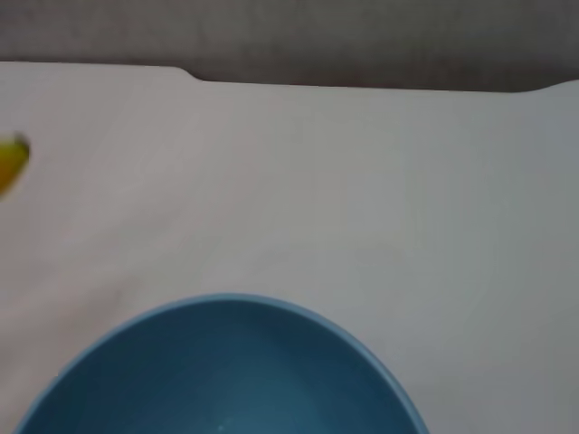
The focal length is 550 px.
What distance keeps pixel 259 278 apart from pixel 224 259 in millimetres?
34

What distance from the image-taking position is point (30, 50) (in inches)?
26.66

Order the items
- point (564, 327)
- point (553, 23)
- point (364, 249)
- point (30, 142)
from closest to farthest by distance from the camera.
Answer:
point (564, 327) < point (364, 249) < point (553, 23) < point (30, 142)

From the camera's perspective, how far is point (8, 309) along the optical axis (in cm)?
40.1

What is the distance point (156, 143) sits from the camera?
510mm

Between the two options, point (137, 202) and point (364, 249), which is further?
point (137, 202)

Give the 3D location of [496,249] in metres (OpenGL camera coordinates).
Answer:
(0.126, -0.019, -0.348)

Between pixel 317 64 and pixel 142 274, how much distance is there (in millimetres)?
275

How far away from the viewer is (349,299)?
13.52 inches

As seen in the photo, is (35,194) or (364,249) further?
(35,194)

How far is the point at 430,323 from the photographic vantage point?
1.052 ft

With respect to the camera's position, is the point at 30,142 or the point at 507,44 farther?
the point at 30,142

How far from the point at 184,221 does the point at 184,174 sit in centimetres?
5.8

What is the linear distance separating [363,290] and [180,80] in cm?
34.7

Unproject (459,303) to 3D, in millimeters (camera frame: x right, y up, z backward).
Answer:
(97, -50, -326)

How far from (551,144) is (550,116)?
0.111 feet

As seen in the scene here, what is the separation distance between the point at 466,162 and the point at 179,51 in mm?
344

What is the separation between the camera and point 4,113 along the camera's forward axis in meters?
0.61

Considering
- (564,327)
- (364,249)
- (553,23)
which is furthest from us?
(553,23)

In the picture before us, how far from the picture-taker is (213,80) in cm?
60.9

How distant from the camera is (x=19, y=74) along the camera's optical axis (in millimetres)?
670

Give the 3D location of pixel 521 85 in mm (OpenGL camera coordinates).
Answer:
(196, 116, -480)

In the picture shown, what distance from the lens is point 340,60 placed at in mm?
528
